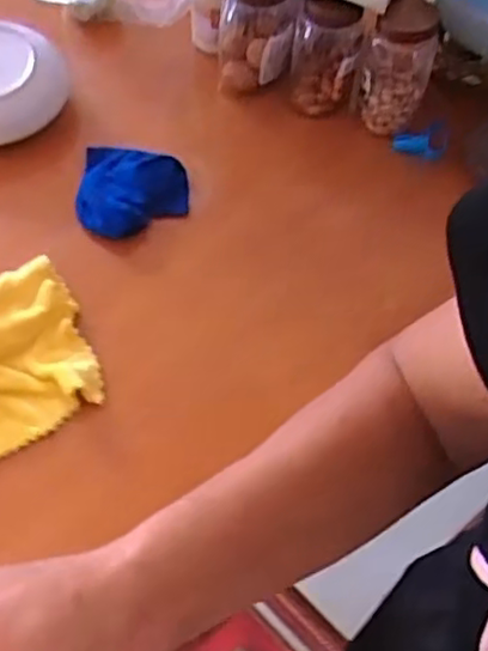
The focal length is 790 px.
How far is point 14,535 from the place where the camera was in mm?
713

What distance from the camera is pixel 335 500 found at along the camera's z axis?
0.369m

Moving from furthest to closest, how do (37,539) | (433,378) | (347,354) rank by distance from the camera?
(347,354)
(37,539)
(433,378)

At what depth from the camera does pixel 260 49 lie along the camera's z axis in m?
0.931

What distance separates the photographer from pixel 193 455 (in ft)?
2.512

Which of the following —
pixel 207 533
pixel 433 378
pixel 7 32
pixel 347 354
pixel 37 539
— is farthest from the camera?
pixel 7 32

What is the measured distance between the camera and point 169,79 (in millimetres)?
973

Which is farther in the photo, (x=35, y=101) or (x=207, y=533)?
(x=35, y=101)

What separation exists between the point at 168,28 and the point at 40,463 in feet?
1.950

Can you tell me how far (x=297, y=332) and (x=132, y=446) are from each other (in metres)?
0.210

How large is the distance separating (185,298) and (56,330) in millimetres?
139

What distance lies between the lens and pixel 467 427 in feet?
1.289

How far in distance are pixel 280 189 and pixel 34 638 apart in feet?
2.285

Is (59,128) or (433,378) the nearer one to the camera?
(433,378)

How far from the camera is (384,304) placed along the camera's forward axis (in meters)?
0.834

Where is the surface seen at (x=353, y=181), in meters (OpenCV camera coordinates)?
(0.125, -0.163, 0.918)

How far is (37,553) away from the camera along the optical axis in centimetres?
71.7

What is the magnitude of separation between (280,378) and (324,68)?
37.2cm

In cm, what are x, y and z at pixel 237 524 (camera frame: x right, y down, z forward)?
(-0.3, 8.8, 34.3)

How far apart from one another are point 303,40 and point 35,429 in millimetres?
532

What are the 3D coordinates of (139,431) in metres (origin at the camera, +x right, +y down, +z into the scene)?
(-0.102, 0.103, 0.758)

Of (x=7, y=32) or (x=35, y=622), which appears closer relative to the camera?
(x=35, y=622)

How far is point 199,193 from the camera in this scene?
2.942 ft
